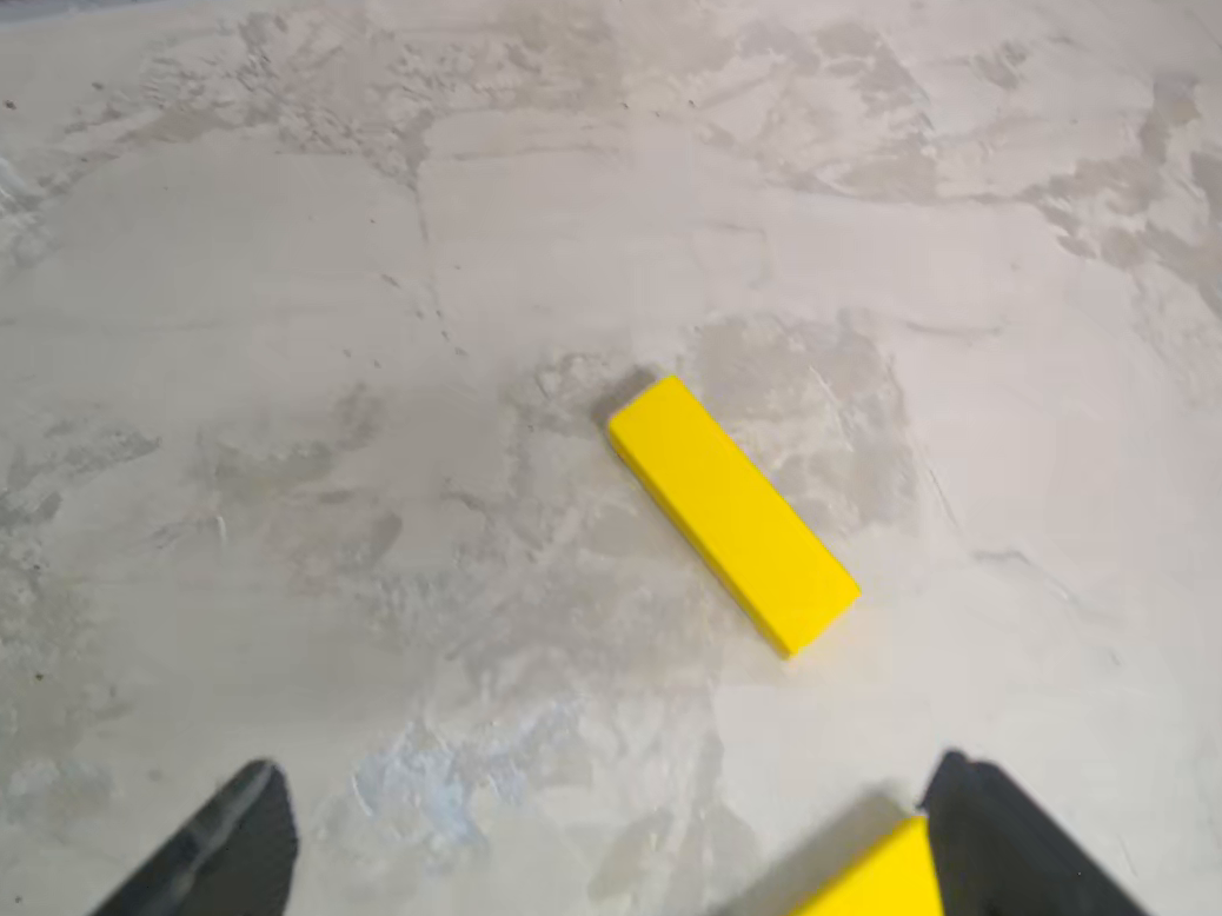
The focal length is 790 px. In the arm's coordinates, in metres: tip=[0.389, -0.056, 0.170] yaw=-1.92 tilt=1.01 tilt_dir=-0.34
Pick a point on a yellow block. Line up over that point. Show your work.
Yellow block: at (741, 523)
Spot straight below the gripper: (648, 842)
Error right in the picture: about 0.031 m
Error up in the picture: about 0.082 m
Picture right, in the arm's axes = (cos(yaw), sin(yaw)) = (cos(-1.92), sin(-1.92)) = (-0.342, -0.940)
Picture up, in the arm's axes = (-sin(yaw), cos(yaw)) = (0.940, -0.342)
Move = error right * picture right + error up * picture up = 0.031 * (-0.342, -0.940) + 0.082 * (0.940, -0.342) = (0.066, -0.057) m
Goal = tip + move = (0.389, -0.056) + (0.066, -0.057) = (0.455, -0.113) m
Length of the move = sqrt(0.066^2 + (-0.057)^2) = 0.087 m
Lined up before the move (within 0.02 m)? 0.087 >= 0.02, so no
